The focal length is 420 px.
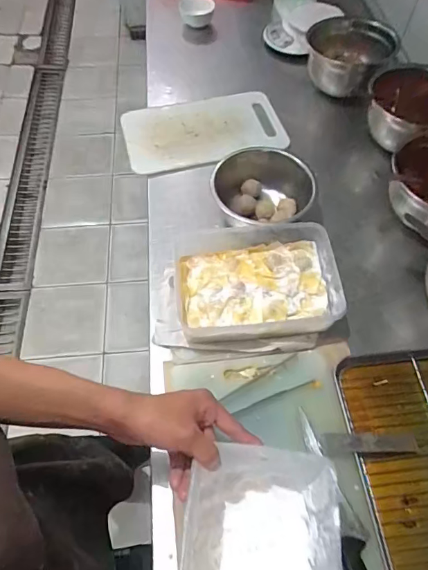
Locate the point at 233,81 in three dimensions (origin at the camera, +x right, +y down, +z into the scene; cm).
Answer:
(4.9, -52.1, 107.8)

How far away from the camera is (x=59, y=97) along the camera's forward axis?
226.1 cm

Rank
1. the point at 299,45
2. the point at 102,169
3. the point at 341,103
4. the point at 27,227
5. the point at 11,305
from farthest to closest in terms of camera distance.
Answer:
the point at 102,169
the point at 27,227
the point at 11,305
the point at 299,45
the point at 341,103

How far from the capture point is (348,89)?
90.2 centimetres

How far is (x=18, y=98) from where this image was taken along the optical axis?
2.171m

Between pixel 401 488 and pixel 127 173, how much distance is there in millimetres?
1748

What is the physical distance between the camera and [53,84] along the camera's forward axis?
2313 millimetres

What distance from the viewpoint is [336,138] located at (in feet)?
3.090

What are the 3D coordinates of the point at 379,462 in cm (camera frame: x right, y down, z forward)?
(21.3, 22.8, 54.3)

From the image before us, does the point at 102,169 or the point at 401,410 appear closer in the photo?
the point at 401,410

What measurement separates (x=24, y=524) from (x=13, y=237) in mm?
1721

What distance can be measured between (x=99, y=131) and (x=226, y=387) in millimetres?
1864

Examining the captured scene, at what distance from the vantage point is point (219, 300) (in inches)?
24.42

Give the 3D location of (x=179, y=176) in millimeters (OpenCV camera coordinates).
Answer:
(-67, -209, 813)

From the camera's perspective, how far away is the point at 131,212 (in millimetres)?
1875

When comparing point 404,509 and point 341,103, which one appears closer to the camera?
point 404,509

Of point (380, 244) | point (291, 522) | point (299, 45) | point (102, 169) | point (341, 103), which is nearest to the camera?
point (291, 522)

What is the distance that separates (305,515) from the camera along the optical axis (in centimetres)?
47.8

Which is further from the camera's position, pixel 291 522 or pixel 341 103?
pixel 341 103

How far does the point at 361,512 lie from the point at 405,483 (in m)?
0.073

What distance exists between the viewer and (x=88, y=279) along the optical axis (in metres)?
1.676

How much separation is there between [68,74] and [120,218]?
3.245ft

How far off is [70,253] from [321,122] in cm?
119.9
